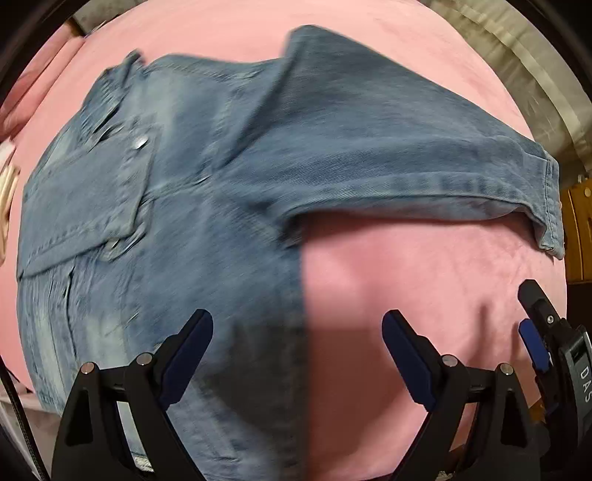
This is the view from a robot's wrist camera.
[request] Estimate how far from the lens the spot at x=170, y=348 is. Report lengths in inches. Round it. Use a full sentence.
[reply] Relative to the camera, the spot at x=170, y=348 sits at a depth of 3 inches.
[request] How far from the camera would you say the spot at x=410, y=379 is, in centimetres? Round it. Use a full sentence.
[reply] Looking through the camera, the spot at x=410, y=379 is about 7 centimetres away.
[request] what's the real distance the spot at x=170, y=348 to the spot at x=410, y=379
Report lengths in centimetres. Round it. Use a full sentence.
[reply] Measured in 3D, the distance from the spot at x=170, y=348 to the spot at x=410, y=379 is 10 centimetres.
